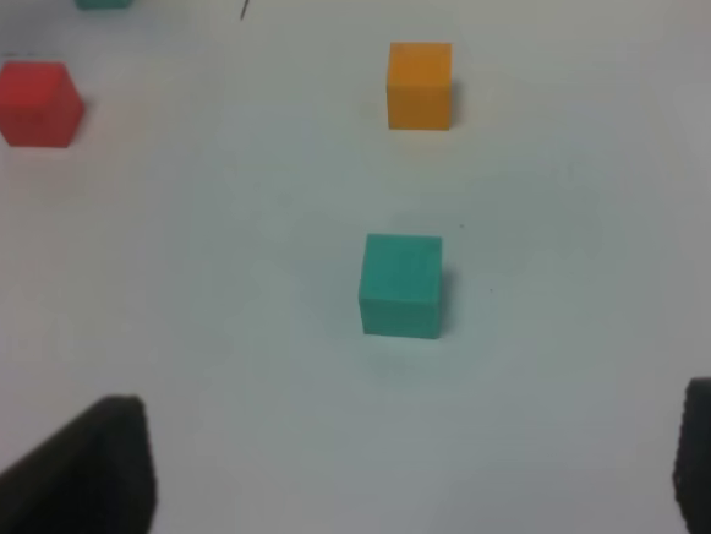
Q1. Is the orange block @ <420, 65> more than 4 centimeters out of line with the gripper's direction of pointing?
(A) No
(B) Yes
A1. (A) No

Q2. To widen the gripper's gap from the red block @ <36, 108>, is a move to the left or to the right needed?
(A) left
(B) right
A2. (B) right

Q3. So in this shot, is the red block @ <36, 108> right or left of the teal cube @ <400, 270>?
(A) left
(B) right
A3. (A) left

Q4. So if the arm pushes the gripper 20 centimeters forward, do the fingertips end up past the red block @ <36, 108> or not?
(A) Yes
(B) No
A4. (B) No

Q5. In the displayed image, does the orange block @ <420, 65> lie down or up relative to the teal cube @ <400, 270>?
(A) down
(B) up
A5. (B) up

Q6. Vertically in the image, from the teal cube @ <400, 270> to the red block @ <36, 108>: up or down?
(A) down
(B) up
A6. (B) up

